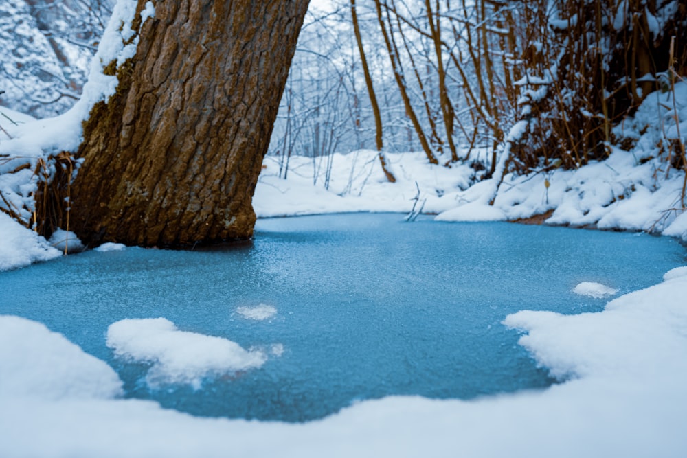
<question>Tell me how far into the scene the white snow clump located at column 178, row 352 sits, measured from the camera. Roughly is fine.</question>
<answer>It's 1059 mm away.</answer>
